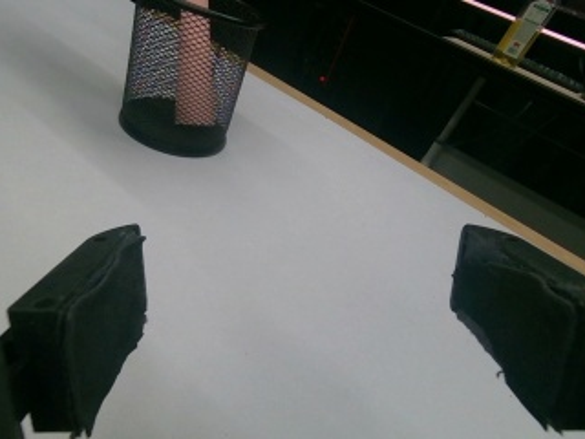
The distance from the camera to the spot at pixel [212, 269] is 21 centimeters.
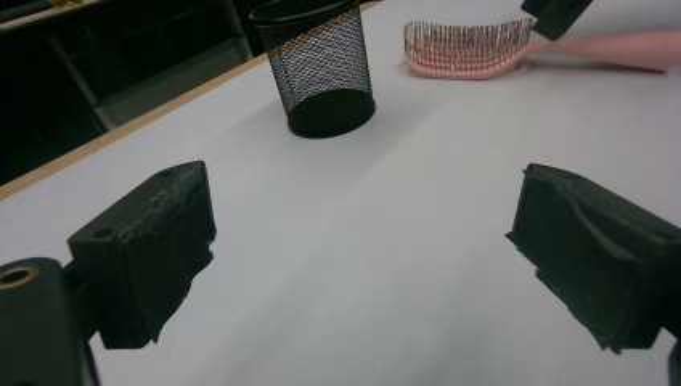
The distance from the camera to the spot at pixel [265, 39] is 26 centimeters.
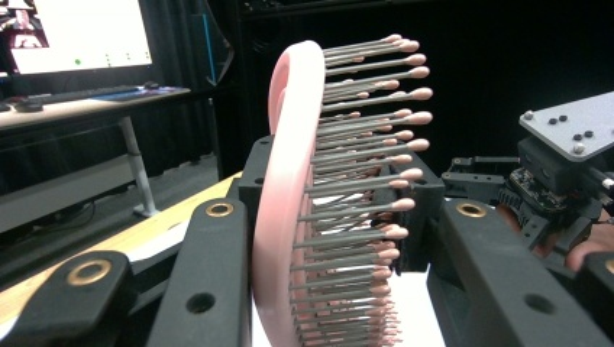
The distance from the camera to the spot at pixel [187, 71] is 233 centimeters.
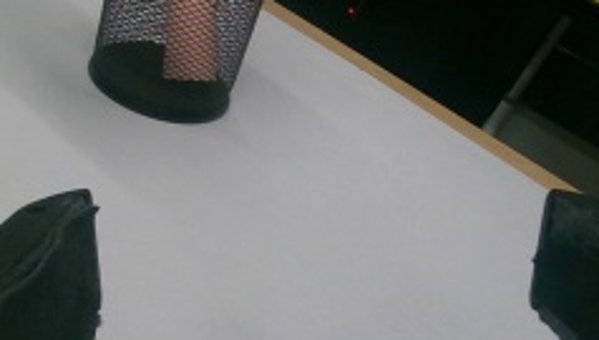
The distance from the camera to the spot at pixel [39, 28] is 32 centimeters.
